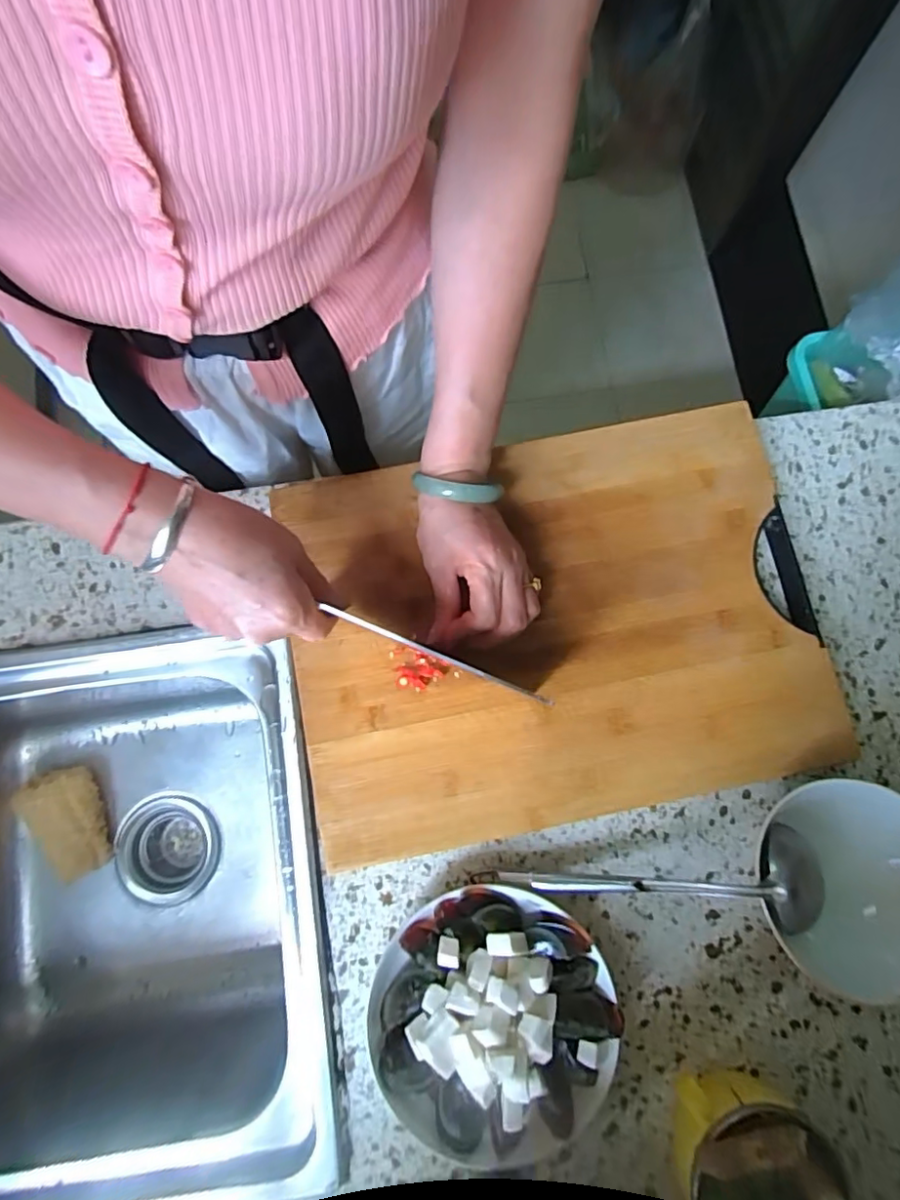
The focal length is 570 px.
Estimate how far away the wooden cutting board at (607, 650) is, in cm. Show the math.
Edge pixels: (297, 687), (804, 591)
Actual size ~ 39.5 cm
Size in the image = sqrt((804 - 297)**2 + (687 - 591)**2) = 516 px
Distance from the camera = focal length * actual size / size in the image = 570 * 39.5 / 516 = 43.6 cm
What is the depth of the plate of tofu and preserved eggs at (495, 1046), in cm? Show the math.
Edge pixels: (495, 884), (495, 1171)
Actual size ~ 19.5 cm
Size in the image = 1171 - 884 = 287 px
Distance from the camera = focal length * actual size / size in the image = 570 * 19.5 / 287 = 38.7 cm
